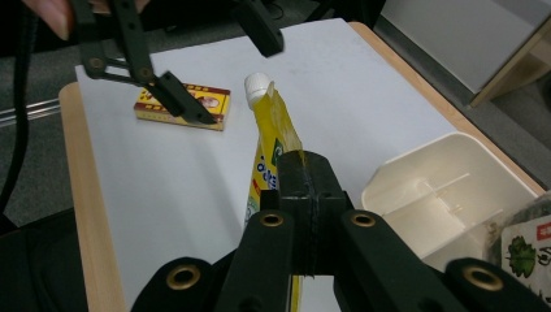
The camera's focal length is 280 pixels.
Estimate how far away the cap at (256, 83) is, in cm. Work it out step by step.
Real size ~ 2.0 cm
Edges: (246, 97), (264, 74)
Apparent size = sqrt((264 - 246)**2 + (97 - 74)**2) = 29 px
Distance = focal length * real size / apparent size = 280 * 2.0 / 29 = 19.3 cm
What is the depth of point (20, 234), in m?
0.408
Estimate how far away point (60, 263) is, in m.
0.372
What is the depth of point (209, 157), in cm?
36.6
